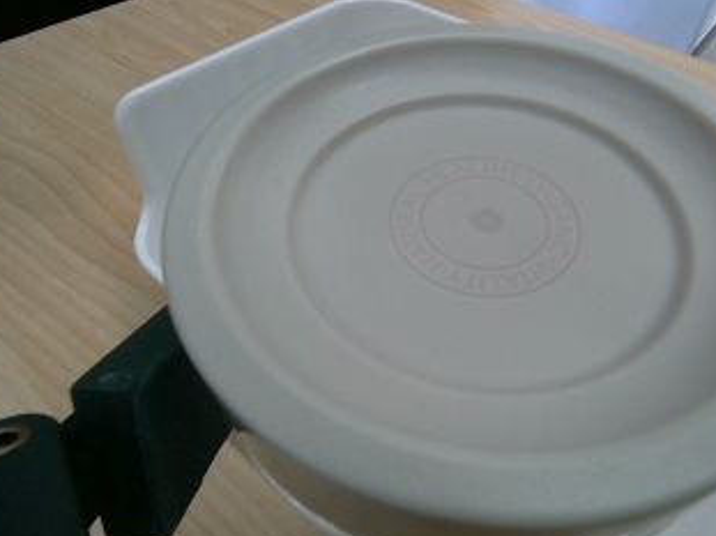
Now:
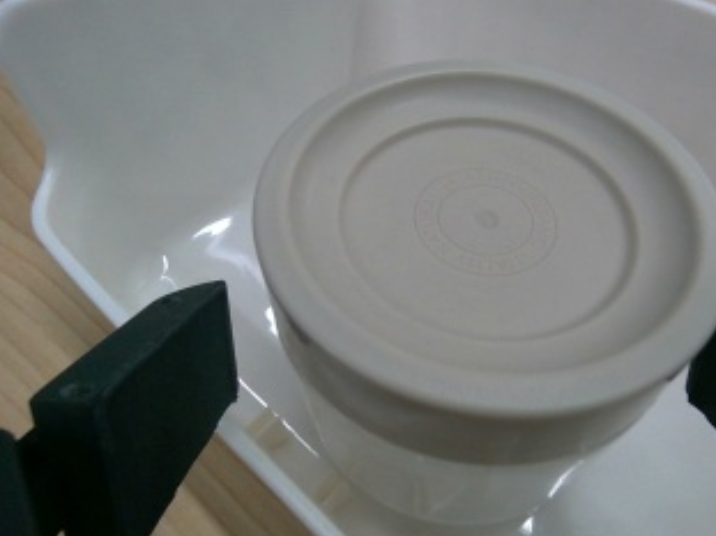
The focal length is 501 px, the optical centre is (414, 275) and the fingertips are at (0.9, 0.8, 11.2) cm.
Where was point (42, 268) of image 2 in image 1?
[115, 292]
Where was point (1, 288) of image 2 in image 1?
[83, 309]
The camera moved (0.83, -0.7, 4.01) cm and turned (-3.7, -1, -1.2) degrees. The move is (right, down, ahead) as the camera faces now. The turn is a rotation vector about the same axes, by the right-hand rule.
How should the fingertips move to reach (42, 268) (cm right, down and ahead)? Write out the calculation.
Match in image 1: (115, 292)
Lens distortion: small
Without the rotation = (115, 292) rotated by (3.7, 1, 1.2) degrees = (127, 254)
Disparity in x = 127 − 42 = 85 px
Pixels from centre = 127 − 414 = -287 px
Depth = (focal length × move right − pixels from centre × move ahead) / disparity = (501 × 0.83 − (-287) × 4.01) / 85 = (415.83 − (-1150.87)) / 85 = 1566.7 / 85 = 18.4 cm
Right of the camera ≈ -13.8 cm
Down from the camera ≈ -0.3 cm
Offset = (right, down, depth) − fingertips = (-13.8, -0.3, 18.4) − (0.9, 0.8, 11.2) = (-14.7, -1.1, 7.2) cm
If I closed now, would that point be between the fingertips? no
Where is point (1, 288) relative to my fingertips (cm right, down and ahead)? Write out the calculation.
Match in image 1: (83, 309)
Lens distortion: small
Without the rotation = (83, 309) rotated by (3.7, 1, 1.2) degrees = (96, 270)
Disparity in x = 96 − 1 = 95 px
Pixels from centre = 96 − 414 = -318 px
Depth = (focal length × move right − pixels from centre × move ahead) / disparity = (501 × 0.83 − (-318) × 4.01) / 95 = (415.83 − (-1275.18)) / 95 = 1691.01 / 95 = 17.8 cm
Right of the camera = (x − centre x) × depth / focal length = (1 − 414) × 17.8 / 501 = -14.7 cm
Down from the camera = (y − centre y) × depth / focal length = (288 − 275) × 17.8 / 501 = 0.5 cm
Offset = (right, down, depth) − fingertips = (-14.7, 0.5, 17.8) − (0.9, 0.8, 11.2) = (-15.6, -0.3, 6.6) cm
If I closed now, would that point be between the fingertips? no
